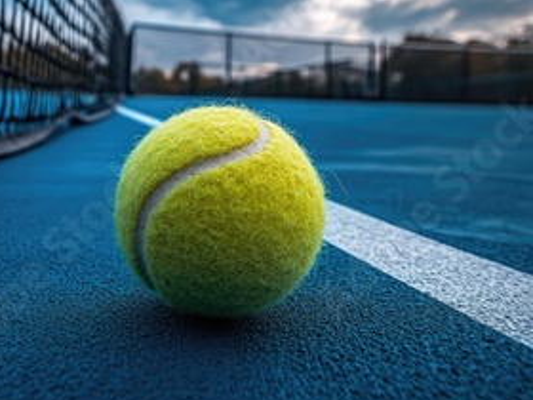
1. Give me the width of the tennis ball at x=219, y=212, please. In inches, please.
Roughly 2.6 in.
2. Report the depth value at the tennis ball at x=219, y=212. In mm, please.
208 mm.
